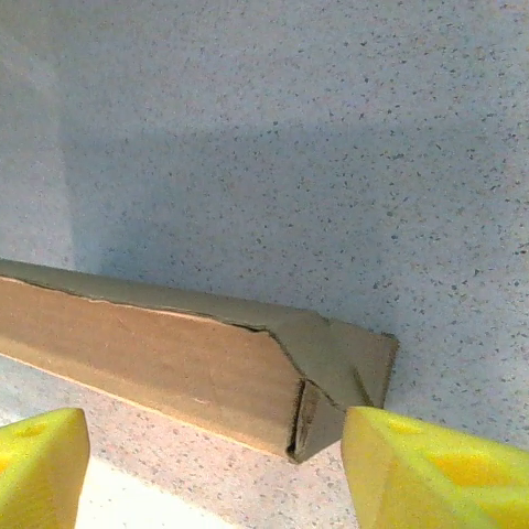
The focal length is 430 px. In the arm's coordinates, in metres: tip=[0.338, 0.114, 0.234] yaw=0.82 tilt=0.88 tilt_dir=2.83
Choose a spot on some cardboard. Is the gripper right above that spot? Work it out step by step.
Cardboard: at (263, 375)
Spot straight below the gripper: (301, 420)
Offset right in the picture: about -0.013 m
Offset up in the picture: about 0.015 m
Picture right, in the arm's axes = (cos(yaw), sin(yaw)) = (cos(0.82), sin(0.82)) = (0.682, 0.731)
Picture up, in the arm's axes = (-sin(yaw), cos(yaw)) = (-0.731, 0.682)
Move = offset right * picture right + offset up * picture up = -0.013 * (0.682, 0.731) + 0.015 * (-0.731, 0.682) = (-0.020, 0.001) m
Target = tip + move = (0.338, 0.114) + (-0.020, 0.001) = (0.318, 0.115) m
Distance to move = sqrt((-0.020)^2 + 0.001^2) = 0.02002 m
Lined up (within 0.02 m)? 0.02002 >= 0.02, so no
